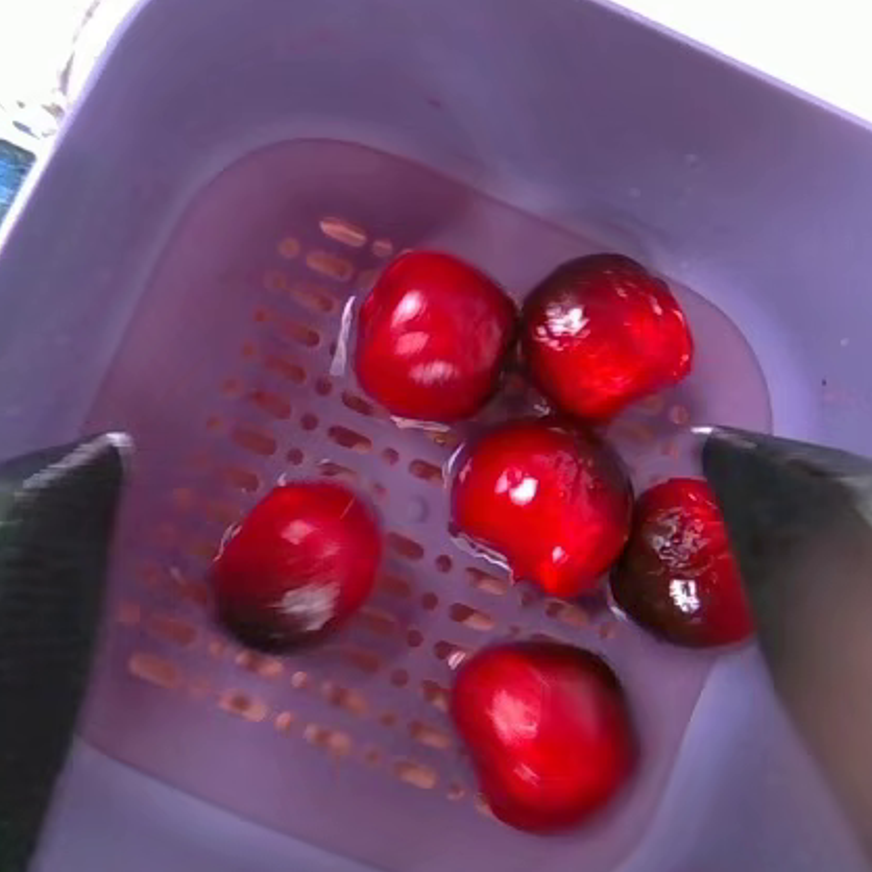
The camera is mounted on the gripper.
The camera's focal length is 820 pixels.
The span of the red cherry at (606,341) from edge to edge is 2.9 centimeters.
